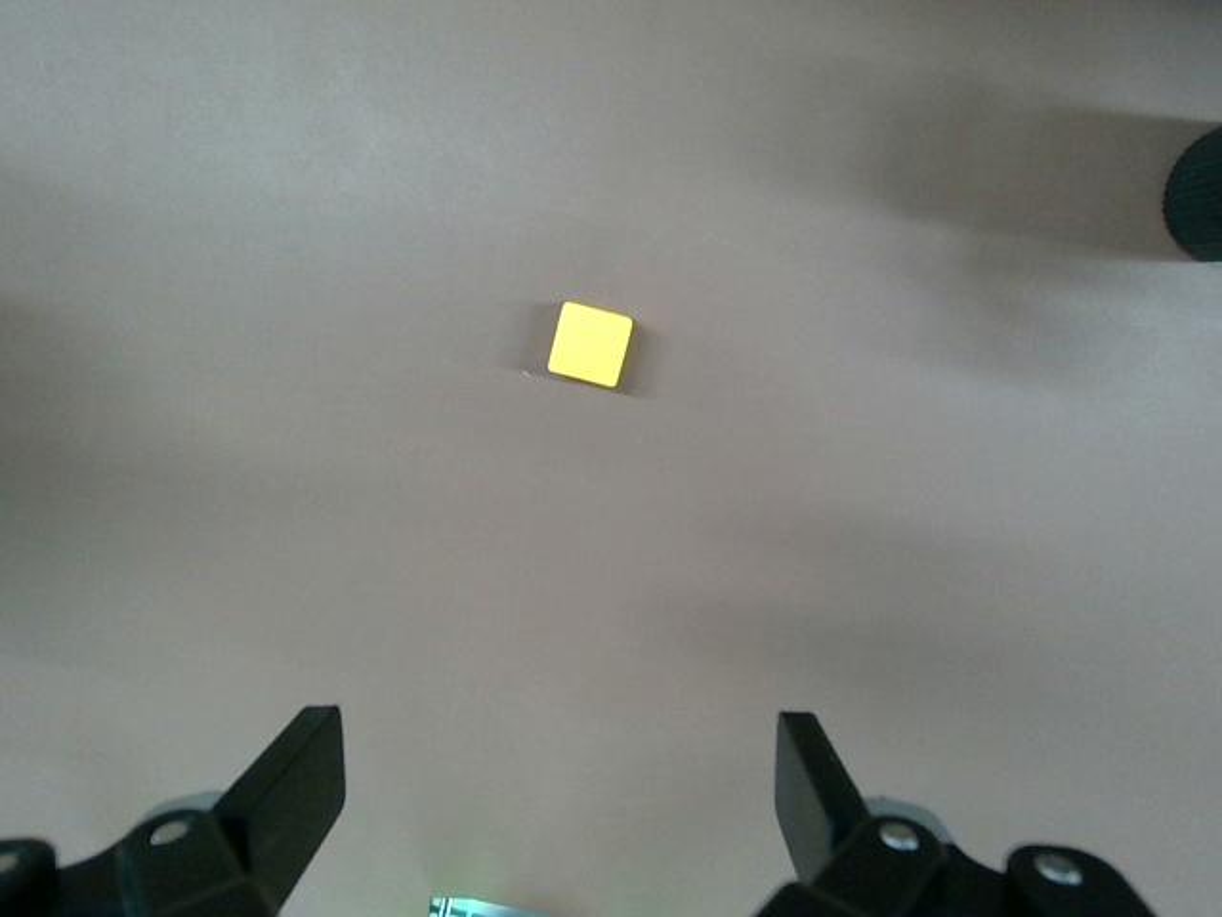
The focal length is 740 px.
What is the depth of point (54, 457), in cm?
58.7
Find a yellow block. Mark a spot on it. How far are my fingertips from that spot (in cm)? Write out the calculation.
Where the fingertips would meet: at (567, 730), depth ~ 16.4 cm
Yellow block: at (592, 335), depth ~ 51.5 cm
Forward = object depth - fingertip depth = 51.5 - 16.4 = 35.1 cm
Right of the fingertips ~ -0.5 cm
Down from the fingertips ~ -14.8 cm
Straight-line distance = sqrt(forward**2 + right**2 + down**2) = sqrt(35.1**2 + (-0.5)**2 + (-14.8)**2) = 38.1 cm
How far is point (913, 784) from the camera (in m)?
0.644
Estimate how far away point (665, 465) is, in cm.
58.5
